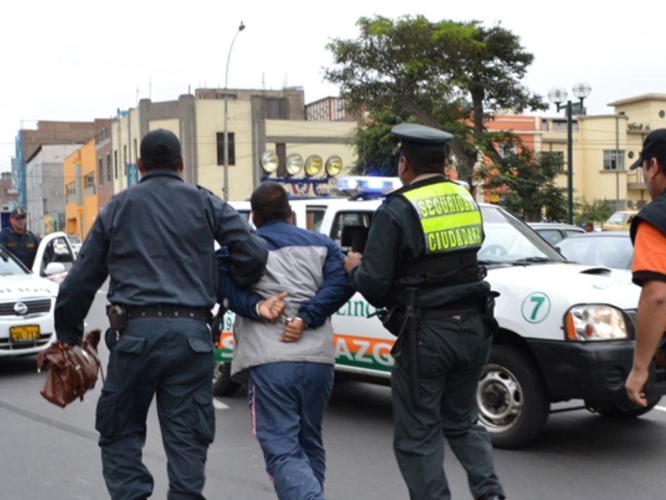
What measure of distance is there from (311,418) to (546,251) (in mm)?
3686

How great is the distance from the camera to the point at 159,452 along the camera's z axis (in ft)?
25.3

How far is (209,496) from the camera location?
6.36 m

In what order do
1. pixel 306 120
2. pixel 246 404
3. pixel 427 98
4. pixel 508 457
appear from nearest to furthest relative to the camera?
pixel 508 457 → pixel 246 404 → pixel 427 98 → pixel 306 120

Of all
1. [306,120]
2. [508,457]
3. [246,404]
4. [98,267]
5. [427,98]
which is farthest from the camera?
[306,120]

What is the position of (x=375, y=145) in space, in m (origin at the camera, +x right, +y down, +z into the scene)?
(1.62, -3.97, 41.88)

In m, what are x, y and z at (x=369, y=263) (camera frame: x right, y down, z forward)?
(0.16, 0.06, 4.80)

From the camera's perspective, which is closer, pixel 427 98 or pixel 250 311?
pixel 250 311

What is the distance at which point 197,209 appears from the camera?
16.1ft

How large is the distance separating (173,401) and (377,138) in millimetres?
37198

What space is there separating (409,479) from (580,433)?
3.57 m

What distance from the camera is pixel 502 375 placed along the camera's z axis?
24.6 feet

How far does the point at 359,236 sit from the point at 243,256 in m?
0.91

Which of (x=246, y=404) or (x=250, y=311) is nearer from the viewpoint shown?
(x=250, y=311)

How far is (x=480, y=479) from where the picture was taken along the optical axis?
16.2 ft

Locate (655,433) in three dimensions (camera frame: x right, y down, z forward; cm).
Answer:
(239, 136, 806)

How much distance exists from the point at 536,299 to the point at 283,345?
9.02 feet

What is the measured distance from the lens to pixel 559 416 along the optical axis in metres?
8.71

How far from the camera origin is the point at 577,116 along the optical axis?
2966 inches

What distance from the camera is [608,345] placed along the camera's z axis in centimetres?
700

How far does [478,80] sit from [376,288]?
34.3 m

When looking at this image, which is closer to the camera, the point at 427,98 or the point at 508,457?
the point at 508,457

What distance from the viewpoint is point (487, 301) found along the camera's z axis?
4930 millimetres
